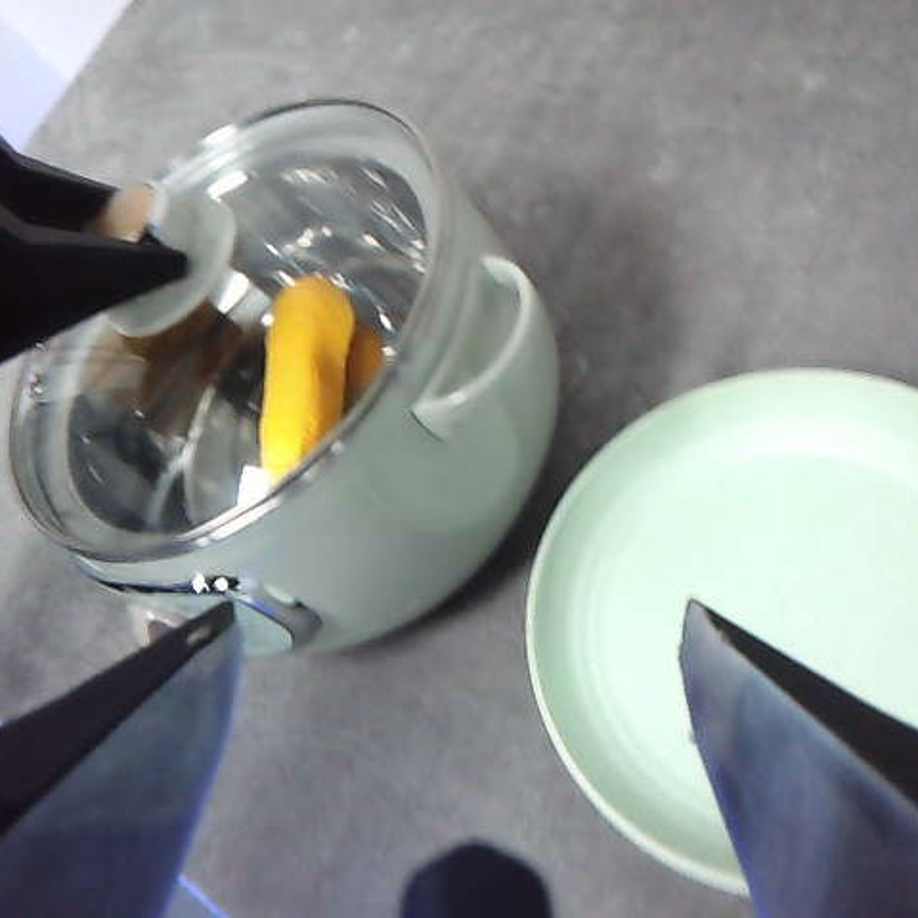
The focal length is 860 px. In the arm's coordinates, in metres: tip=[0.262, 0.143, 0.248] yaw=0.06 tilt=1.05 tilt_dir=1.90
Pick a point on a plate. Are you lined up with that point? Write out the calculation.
Plate: at (790, 576)
Spot straight below the gripper: (722, 870)
Offset right in the image ≈ 0.044 m
Offset up in the image ≈ 0.108 m
Image right, in the arm's axes = (cos(yaw), sin(yaw)) = (cos(0.06), sin(0.06)) = (0.998, 0.060)
Image up, in the arm's axes = (-sin(yaw), cos(yaw)) = (-0.060, 0.998)
Move = offset right × image right + offset up × image up = 0.044 × (0.998, 0.060) + 0.108 × (-0.060, 0.998) = (0.037, 0.110) m
New position = tip + move = (0.262, 0.143) + (0.037, 0.110) = (0.299, 0.253) m
Length of the move = √(0.037² + 0.110²) = 0.116 m
Lined up (within 0.02 m)? 0.116 ≥ 0.02, so no
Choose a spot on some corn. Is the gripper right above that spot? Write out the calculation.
Corn: at (305, 375)
Spot straight below the gripper: (722, 870)
Offset right in the image ≈ -0.148 m
Offset up in the image ≈ 0.212 m
Image right, in the arm's axes = (cos(yaw), sin(yaw)) = (cos(0.06), sin(0.06)) = (0.998, 0.060)
Image up, in the arm's axes = (-sin(yaw), cos(yaw)) = (-0.060, 0.998)
Move = offset right × image right + offset up × image up = -0.148 × (0.998, 0.060) + 0.212 × (-0.060, 0.998) = (-0.160, 0.203) m
New position = tip + move = (0.262, 0.143) + (-0.160, 0.203) = (0.102, 0.346) m
Length of the move = √((-0.160)² + 0.203²) = 0.258 m
Lined up (within 0.02 m)? 0.258 ≥ 0.02, so no
